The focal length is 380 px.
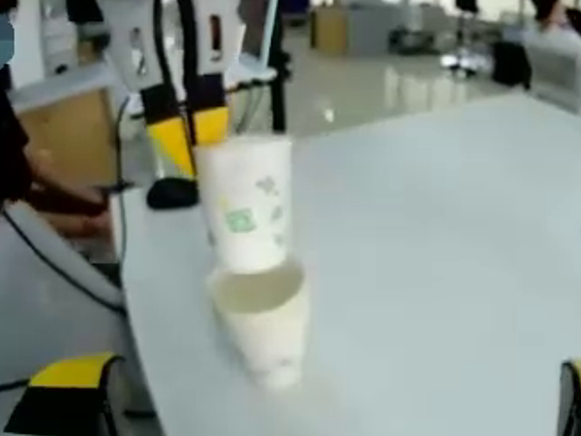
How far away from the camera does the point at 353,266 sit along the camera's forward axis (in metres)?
0.437

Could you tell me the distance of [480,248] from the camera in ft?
1.444

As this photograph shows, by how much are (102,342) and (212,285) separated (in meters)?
0.177

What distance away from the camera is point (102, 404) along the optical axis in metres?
0.078

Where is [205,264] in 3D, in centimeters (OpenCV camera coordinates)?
(-10.6, 5.8, 46.1)

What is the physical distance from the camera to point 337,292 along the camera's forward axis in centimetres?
40.5

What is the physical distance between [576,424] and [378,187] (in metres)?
0.537

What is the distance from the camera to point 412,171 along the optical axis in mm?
620

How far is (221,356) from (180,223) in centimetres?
25.0

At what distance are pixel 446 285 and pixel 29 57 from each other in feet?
20.453

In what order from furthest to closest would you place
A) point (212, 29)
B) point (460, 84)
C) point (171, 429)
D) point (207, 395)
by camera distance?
point (460, 84), point (207, 395), point (171, 429), point (212, 29)

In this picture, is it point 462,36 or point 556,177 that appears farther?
point 462,36

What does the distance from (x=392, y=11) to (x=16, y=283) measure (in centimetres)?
528.0

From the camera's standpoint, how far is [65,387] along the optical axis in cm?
8.1

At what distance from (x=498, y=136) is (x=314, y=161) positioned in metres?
0.431

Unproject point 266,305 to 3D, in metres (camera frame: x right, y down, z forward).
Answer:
(-0.019, 0.067, 0.284)

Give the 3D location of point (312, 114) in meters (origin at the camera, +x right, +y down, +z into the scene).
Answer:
(0.185, -0.896, 3.193)

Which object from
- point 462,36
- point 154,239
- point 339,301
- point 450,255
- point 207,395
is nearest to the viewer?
point 207,395

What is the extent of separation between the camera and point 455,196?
54.5 cm

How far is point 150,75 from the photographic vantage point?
0.192m

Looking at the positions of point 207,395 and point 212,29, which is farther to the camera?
point 207,395

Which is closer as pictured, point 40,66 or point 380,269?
point 380,269

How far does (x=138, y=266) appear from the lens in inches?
18.26
